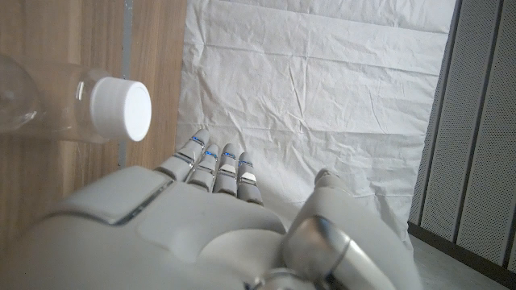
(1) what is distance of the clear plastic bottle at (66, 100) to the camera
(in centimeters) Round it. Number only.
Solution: 10
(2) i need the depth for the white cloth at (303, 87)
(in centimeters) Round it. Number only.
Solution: 53
